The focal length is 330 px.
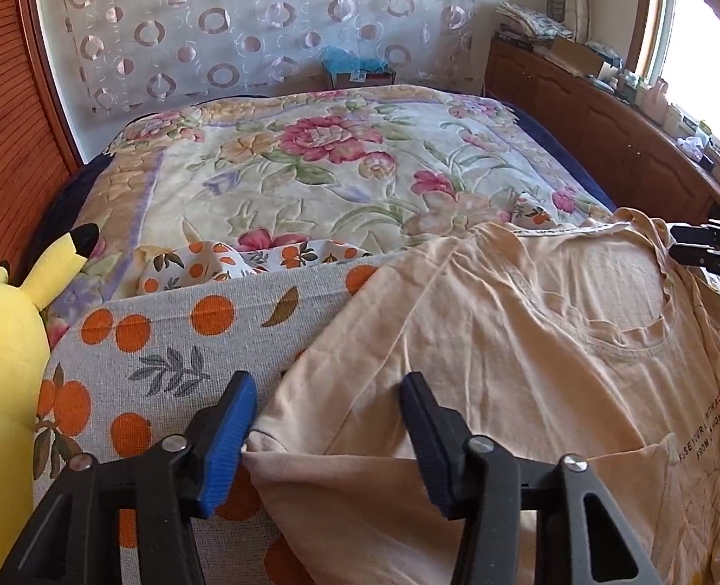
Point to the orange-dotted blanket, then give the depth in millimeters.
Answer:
(162, 335), 132 millimeters

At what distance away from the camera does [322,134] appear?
30.57 inches

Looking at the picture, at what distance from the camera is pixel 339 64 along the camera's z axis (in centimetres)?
138.7

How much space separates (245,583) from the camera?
0.077 m

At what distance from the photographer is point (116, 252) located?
405 mm

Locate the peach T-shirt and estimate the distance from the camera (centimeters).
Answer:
(526, 325), 14.3 centimeters

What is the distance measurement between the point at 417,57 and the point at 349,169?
1.344 meters

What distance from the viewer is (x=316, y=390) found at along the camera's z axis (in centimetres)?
12.1

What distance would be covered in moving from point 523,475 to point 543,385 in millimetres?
75

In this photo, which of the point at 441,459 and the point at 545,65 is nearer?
the point at 441,459

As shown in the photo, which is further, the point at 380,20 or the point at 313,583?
the point at 380,20

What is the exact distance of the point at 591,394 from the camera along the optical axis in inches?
4.87

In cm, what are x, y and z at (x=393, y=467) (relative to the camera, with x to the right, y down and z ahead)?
(1.1, 5.3, 9.2)

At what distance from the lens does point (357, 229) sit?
1.836 feet

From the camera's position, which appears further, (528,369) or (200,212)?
(200,212)

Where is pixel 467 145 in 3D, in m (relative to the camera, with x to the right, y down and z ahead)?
(0.297, -0.395, 0.814)

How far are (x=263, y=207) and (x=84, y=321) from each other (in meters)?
0.483

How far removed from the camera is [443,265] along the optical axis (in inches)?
6.35

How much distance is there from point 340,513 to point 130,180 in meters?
0.721
